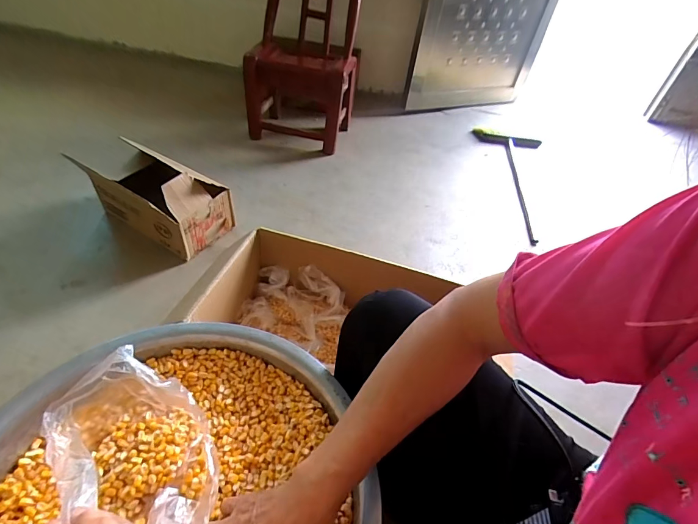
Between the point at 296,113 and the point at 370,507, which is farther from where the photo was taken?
the point at 296,113

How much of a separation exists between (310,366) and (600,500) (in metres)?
0.334

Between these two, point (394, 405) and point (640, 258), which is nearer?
point (640, 258)

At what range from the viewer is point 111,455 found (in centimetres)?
43.2

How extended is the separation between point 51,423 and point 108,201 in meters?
0.904

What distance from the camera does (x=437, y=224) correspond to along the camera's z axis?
1216 millimetres

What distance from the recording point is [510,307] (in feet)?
1.005

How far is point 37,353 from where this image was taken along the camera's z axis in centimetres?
79.6

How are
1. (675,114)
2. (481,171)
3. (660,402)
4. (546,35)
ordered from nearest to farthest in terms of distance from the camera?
(660,402) < (481,171) < (546,35) < (675,114)

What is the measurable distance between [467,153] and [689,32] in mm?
1517

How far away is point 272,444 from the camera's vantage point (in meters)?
0.467

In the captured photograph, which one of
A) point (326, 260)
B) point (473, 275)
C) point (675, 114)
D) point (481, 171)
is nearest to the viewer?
point (326, 260)

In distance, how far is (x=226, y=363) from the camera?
1.697 ft

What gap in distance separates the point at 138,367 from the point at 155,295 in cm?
61.6

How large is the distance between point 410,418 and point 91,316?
0.821m

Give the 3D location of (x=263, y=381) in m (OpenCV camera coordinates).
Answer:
(-0.117, 0.163, 0.515)

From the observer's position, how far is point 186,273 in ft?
3.264

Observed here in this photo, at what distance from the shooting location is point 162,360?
1.655 ft

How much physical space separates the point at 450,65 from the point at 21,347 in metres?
1.691

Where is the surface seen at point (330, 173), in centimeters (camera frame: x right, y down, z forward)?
(-7.3, -34.5, 147.1)

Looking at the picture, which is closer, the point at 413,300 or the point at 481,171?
the point at 413,300

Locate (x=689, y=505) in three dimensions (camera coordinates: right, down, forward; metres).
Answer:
(0.178, 0.127, 0.196)

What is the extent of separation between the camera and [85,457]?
0.372 meters
